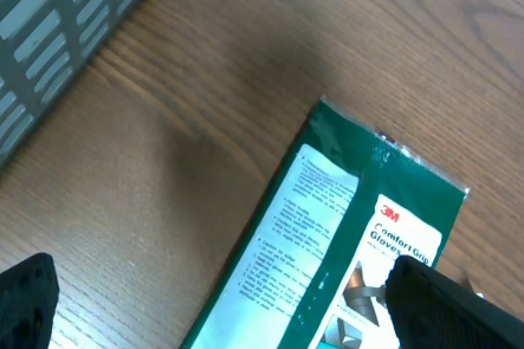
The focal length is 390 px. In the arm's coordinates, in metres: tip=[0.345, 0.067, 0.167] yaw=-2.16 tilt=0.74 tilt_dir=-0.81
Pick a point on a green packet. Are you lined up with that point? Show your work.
Green packet: at (357, 208)
Where the gripper would land, going straight down: (166, 255)
Error right in the image ≈ 0.137 m
Error up in the image ≈ 0.033 m
Image right, in the arm's axes = (cos(yaw), sin(yaw)) = (cos(-2.16), sin(-2.16)) = (-0.556, -0.831)
Image up, in the arm's axes = (-sin(yaw), cos(yaw)) = (0.831, -0.556)
Move = error right × image right + error up × image up = 0.137 × (-0.556, -0.831) + 0.033 × (0.831, -0.556) = (-0.049, -0.132) m
New position = tip + move = (0.345, 0.067) + (-0.049, -0.132) = (0.296, -0.065) m
Length of the move = √((-0.049)² + (-0.132)²) = 0.141 m
Lined up (within 0.02 m)? 0.141 ≥ 0.02, so no
